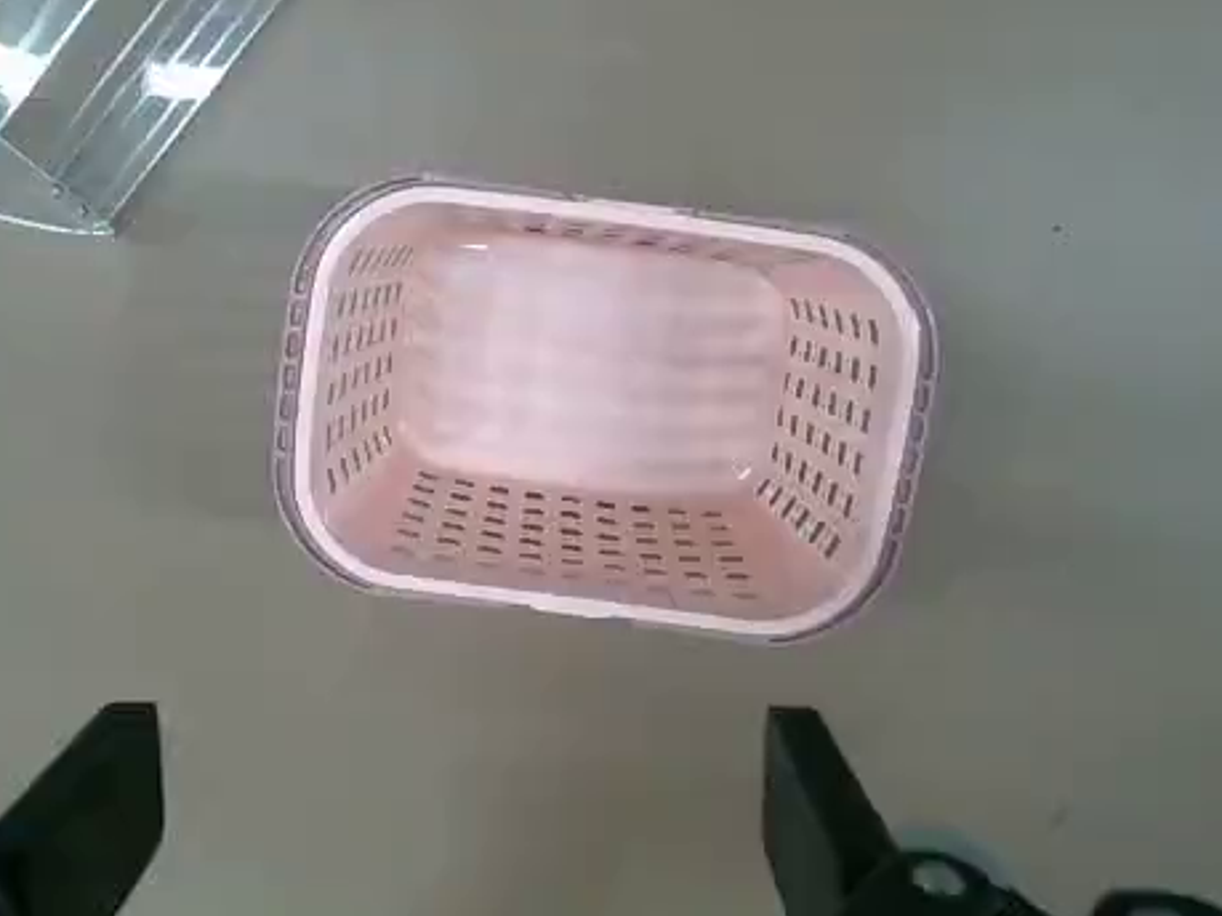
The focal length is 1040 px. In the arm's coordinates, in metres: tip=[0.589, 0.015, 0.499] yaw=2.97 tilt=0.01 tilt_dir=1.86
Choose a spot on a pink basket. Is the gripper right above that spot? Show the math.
Pink basket: at (600, 600)
Spot straight below the gripper: (520, 361)
Offset right in the picture ~ 0.041 m
Offset up in the picture ~ -0.100 m
Picture right, in the arm's axes = (cos(yaw), sin(yaw)) = (cos(2.97), sin(2.97)) = (-0.985, 0.171)
Picture up, in the arm's axes = (-sin(yaw), cos(yaw)) = (-0.171, -0.985)
Move = offset right * picture right + offset up * picture up = 0.041 * (-0.985, 0.171) + (-0.100) * (-0.171, -0.985) = (-0.023, 0.106) m
New position = tip + move = (0.589, 0.015) + (-0.023, 0.106) = (0.566, 0.121) m
Length of the move = sqrt((-0.023)**2 + 0.106**2) = 0.108 m
Lined up (within 0.02 m)? 0.108 >= 0.02, so no
